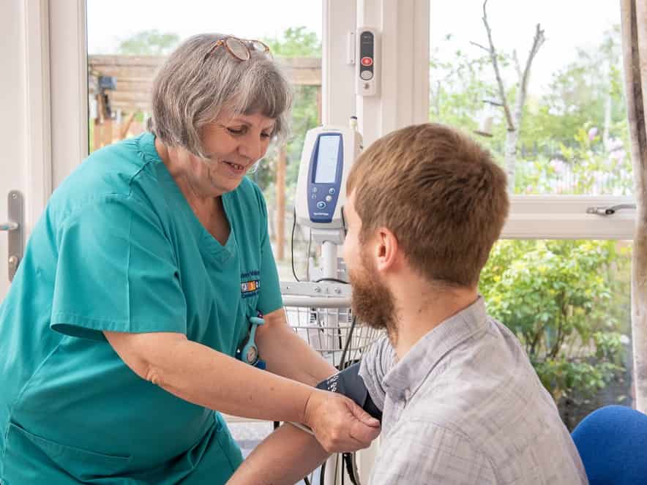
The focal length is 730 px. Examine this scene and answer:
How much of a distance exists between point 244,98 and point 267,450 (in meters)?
0.62

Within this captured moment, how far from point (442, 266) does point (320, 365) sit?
0.58 m

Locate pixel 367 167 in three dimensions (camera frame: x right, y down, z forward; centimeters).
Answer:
(6, -10, 101)

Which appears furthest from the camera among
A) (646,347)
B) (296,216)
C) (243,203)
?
(646,347)

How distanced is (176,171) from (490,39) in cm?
170

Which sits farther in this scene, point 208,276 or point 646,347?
point 646,347

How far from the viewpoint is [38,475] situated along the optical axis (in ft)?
4.05

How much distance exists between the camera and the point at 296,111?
2.70 metres

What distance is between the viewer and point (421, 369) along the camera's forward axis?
983 mm

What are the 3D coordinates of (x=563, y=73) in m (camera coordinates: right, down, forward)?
(0.87, -0.61, 2.67)

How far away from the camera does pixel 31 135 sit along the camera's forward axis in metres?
2.51

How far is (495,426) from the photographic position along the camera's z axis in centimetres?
87

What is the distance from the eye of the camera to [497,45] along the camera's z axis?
2.67m

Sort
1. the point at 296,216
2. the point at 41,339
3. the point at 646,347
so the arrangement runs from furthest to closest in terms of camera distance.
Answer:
the point at 646,347 > the point at 296,216 > the point at 41,339

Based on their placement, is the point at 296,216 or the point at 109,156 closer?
the point at 109,156

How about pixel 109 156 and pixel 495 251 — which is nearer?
pixel 109 156

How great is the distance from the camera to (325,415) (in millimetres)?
1181

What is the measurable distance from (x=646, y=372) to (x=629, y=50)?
1.08 meters

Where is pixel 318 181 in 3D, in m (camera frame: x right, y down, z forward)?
(-0.01, -0.16, 1.93)

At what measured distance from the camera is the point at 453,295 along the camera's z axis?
40.3 inches

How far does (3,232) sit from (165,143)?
1.51 m

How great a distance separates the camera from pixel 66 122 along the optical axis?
2578mm

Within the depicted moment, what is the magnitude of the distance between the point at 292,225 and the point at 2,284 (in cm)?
106
